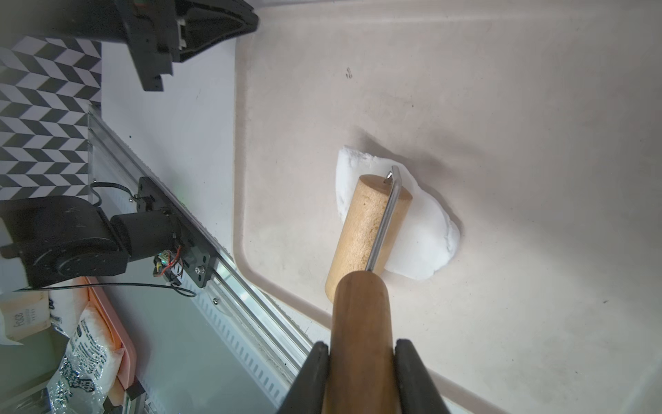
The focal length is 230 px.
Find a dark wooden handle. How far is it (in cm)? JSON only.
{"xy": [362, 390], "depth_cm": 6.8}
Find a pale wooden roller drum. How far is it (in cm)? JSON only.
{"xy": [371, 193], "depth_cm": 15.6}
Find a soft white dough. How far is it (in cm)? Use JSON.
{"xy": [428, 236], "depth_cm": 19.1}
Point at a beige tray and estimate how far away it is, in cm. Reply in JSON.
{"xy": [509, 97], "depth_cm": 15.3}
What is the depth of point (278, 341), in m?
0.307
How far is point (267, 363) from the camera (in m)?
0.322
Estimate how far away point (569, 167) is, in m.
0.146
